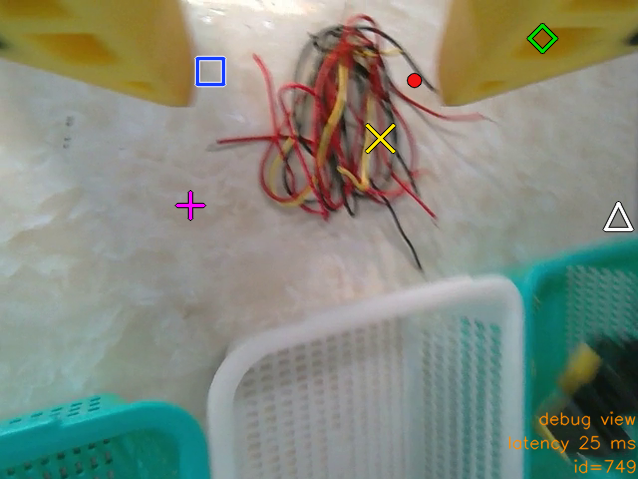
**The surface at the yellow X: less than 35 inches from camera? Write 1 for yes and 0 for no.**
1

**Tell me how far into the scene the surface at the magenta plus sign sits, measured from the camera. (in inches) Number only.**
11.5

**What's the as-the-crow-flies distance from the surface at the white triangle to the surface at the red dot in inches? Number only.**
17.9

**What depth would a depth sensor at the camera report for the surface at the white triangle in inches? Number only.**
24.0

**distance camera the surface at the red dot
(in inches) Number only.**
15.1

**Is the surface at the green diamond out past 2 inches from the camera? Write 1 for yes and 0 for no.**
1

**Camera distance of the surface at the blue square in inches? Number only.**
11.4

